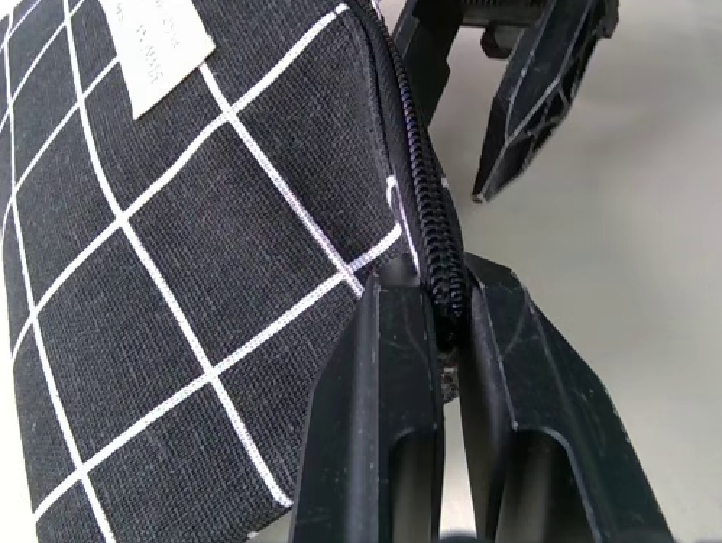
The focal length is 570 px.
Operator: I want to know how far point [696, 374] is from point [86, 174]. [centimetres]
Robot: 19.4 cm
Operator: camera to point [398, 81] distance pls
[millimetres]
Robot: 115 mm
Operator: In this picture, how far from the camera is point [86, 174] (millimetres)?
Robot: 182 mm
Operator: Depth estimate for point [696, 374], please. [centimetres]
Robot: 16.1 cm
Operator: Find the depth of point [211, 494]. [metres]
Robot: 0.133 m
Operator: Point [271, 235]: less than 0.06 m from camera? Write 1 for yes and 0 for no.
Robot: 0
